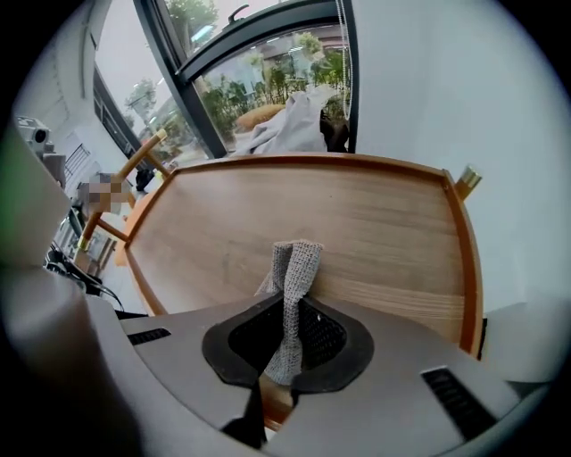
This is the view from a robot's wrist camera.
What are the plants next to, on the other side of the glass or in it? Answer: The dark-framed window
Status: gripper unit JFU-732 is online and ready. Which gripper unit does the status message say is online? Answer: The unit that is online is JFU-732.
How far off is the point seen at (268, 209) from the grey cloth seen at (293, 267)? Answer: 0.090 m
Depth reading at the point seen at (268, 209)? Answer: 0.166 m
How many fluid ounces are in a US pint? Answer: 16 fluid ounces
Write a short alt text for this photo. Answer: A gripper holds a piece of woven cloth over a wooden surface with a raised rim, near a window.
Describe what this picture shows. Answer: A wide-angle view from a gripper shows its jaws around a grey woven cloth above a wood-topped table, with white walls, a window and greenery behind.
